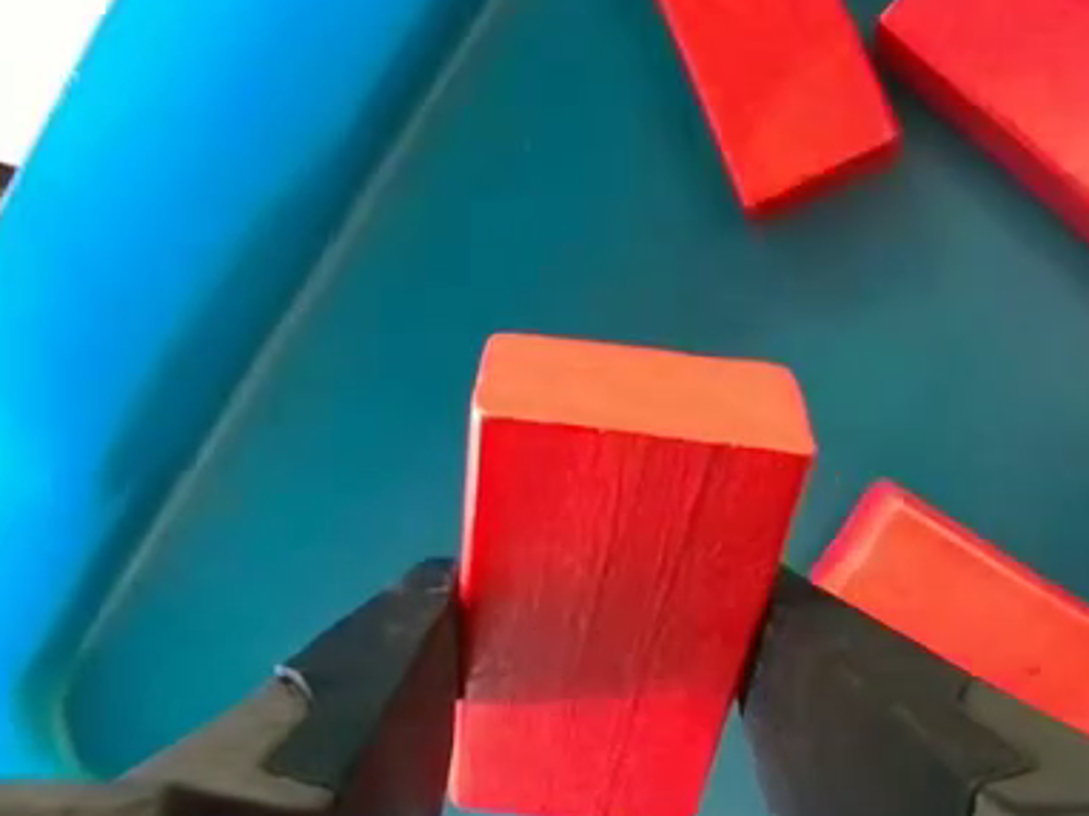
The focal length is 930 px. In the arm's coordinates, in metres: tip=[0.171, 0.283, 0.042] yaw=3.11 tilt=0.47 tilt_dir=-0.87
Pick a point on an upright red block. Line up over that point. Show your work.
Upright red block: at (617, 609)
Where the gripper would land: (608, 606)
Gap right in the image ≈ 0.004 m
Gap up in the image ≈ 0.002 m
Image right, in the arm's axes = (cos(yaw), sin(yaw)) = (cos(3.11), sin(3.11)) = (-1.000, 0.032)
Image up, in the arm's axes = (-sin(yaw), cos(yaw)) = (-0.032, -1.000)
Move = gap right × image right + gap up × image up = 0.004 × (-1.000, 0.032) + 0.002 × (-0.032, -1.000) = (-0.004, -0.002) m
New position = tip + move = (0.171, 0.283) + (-0.004, -0.002) = (0.167, 0.281) m
Length of the move = √((-0.004)² + (-0.002)²) = 0.004 m
Lined up already (within 0.02 m)? 0.004 < 0.02, so yes
